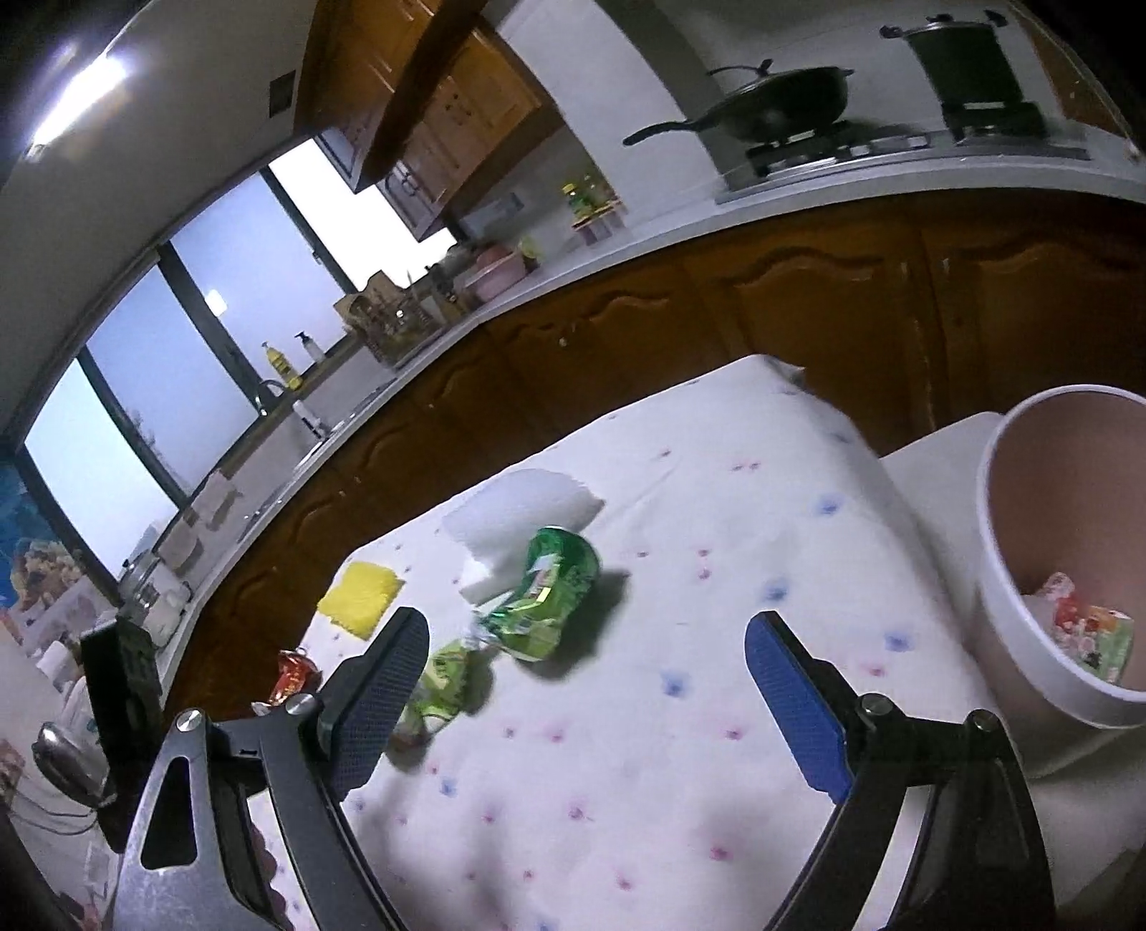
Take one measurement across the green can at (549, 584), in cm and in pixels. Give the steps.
Physical span ≈ 8.6 cm
Edges: (505, 650), (581, 537)
Apparent span = √((581 − 505)² + (650 − 537)²) = 136 px
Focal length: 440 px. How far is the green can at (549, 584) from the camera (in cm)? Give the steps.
Distance from the camera = focal length × physical span ÷ apparent span = 440 × 8.6 ÷ 136 = 27.8 cm
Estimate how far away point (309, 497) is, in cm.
122.5
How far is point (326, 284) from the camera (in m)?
1.681
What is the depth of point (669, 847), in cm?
14.4
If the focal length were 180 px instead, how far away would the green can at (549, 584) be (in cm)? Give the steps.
Distance from the camera = focal length × physical span ÷ apparent span = 180 × 8.6 ÷ 136 = 11.4 cm
